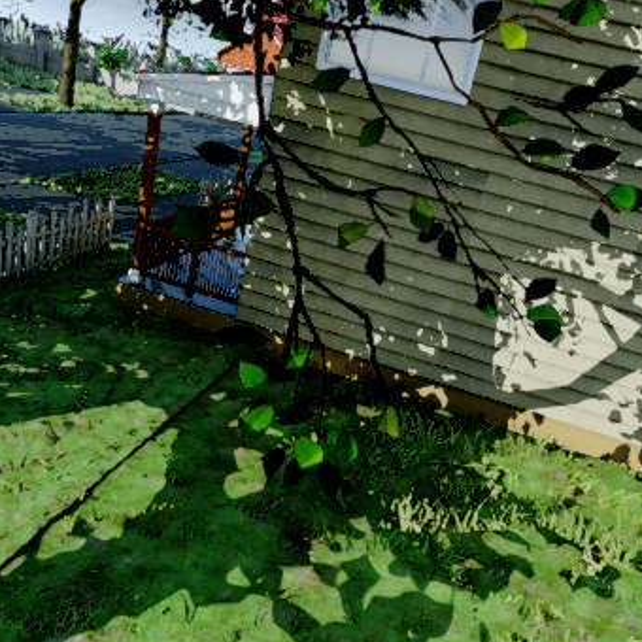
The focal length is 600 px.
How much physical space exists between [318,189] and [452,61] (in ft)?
7.89

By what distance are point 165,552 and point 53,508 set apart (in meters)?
1.07

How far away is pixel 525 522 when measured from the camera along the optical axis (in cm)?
650

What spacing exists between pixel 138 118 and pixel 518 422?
26.2 m

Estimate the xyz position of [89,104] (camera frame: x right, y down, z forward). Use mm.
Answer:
(-10818, -10368, 29274)

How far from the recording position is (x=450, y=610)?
542 centimetres

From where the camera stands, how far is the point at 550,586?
585 centimetres

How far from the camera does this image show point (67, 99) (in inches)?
1088

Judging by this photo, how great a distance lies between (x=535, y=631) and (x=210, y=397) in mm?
4461

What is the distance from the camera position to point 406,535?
6.18 m

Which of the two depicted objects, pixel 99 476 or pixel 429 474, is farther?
pixel 429 474

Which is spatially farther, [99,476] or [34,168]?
[34,168]

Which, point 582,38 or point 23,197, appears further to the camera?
point 23,197

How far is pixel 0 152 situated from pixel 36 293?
10432 mm

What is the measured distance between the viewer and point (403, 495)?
21.2 feet

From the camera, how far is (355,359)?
879 centimetres

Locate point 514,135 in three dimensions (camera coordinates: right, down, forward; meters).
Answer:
(2.40, -2.30, 7.06)

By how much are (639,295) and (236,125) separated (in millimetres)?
30396

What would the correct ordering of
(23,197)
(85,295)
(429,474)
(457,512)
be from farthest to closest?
(23,197) → (85,295) → (429,474) → (457,512)

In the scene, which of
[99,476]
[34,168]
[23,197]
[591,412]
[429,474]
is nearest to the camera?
[99,476]

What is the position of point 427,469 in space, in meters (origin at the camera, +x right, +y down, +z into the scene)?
(1.29, 1.73, 7.24)

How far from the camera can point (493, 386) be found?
8.23 meters

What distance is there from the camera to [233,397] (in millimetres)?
7889
